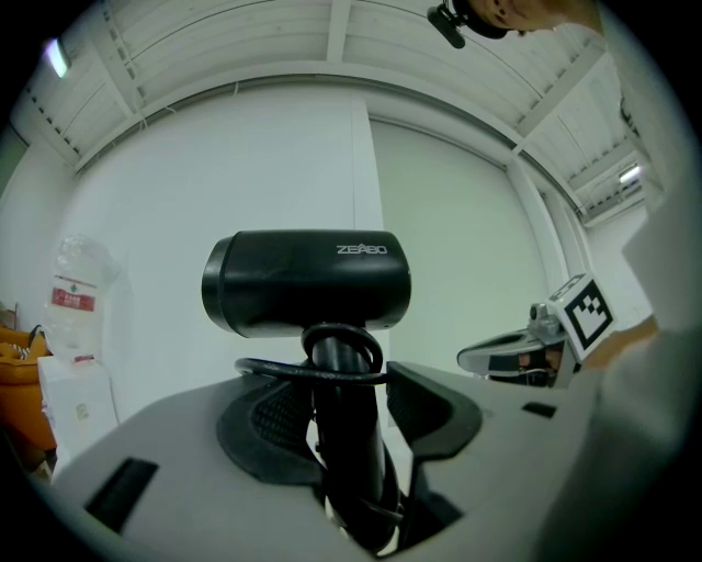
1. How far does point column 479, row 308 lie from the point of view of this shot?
About 67.3 cm.
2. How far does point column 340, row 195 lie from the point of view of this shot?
About 51.6 cm.
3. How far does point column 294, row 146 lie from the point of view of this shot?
About 55.6 cm.
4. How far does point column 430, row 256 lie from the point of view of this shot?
About 69.9 cm.
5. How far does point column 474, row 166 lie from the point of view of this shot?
About 102.4 cm.
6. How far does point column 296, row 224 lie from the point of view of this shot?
About 46.8 cm.
